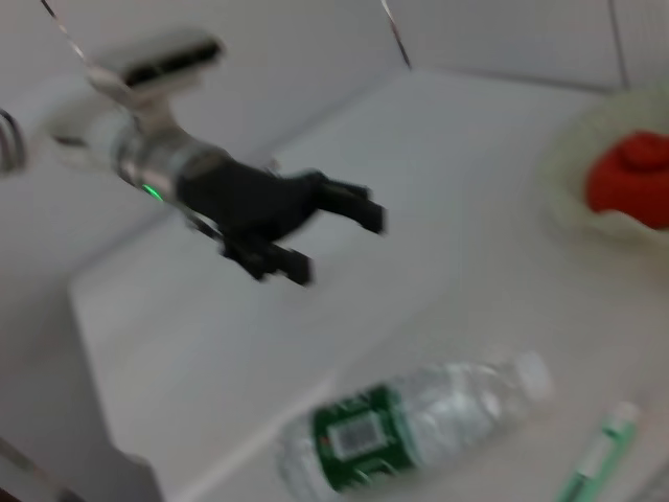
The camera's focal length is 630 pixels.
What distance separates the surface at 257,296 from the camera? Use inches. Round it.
The depth is 28 in.
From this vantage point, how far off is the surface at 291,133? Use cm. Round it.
100 cm from the camera.
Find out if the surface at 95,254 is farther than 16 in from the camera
yes
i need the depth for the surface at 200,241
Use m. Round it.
Around 0.92 m.
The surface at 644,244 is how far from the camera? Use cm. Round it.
About 50 cm.
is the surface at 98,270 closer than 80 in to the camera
yes
